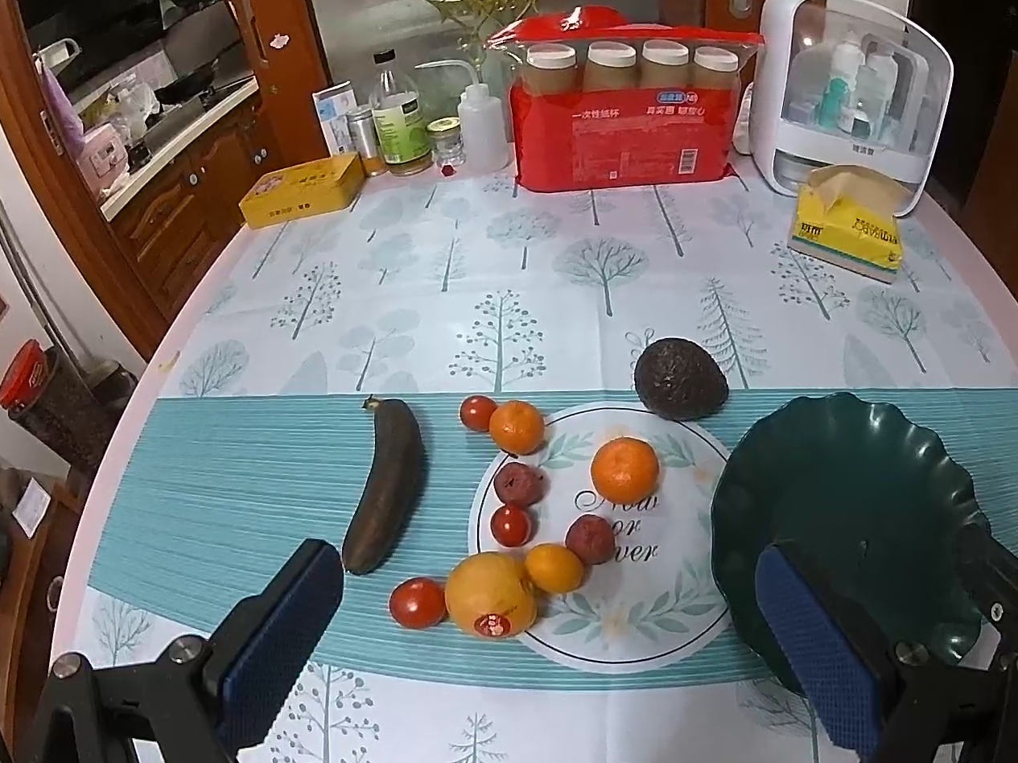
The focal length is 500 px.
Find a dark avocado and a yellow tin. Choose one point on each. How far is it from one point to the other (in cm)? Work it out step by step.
Dark avocado: pixel (679, 378), depth ≈ 34.2 cm
Yellow tin: pixel (302, 189), depth ≈ 58.8 cm
Difference across the image ≈ 51.9 cm
Depth difference = 58.8 - 34.2 = 24.6 cm
Distance = √(difference across the image² + depth difference²) = √(51.9² + 24.6²) = 57.4 cm
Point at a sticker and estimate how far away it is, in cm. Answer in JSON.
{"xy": [493, 625], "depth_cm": 25.5}
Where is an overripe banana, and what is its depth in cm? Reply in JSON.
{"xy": [385, 494], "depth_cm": 31.9}
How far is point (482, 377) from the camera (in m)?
0.411
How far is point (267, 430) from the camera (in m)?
0.394
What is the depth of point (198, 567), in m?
0.315
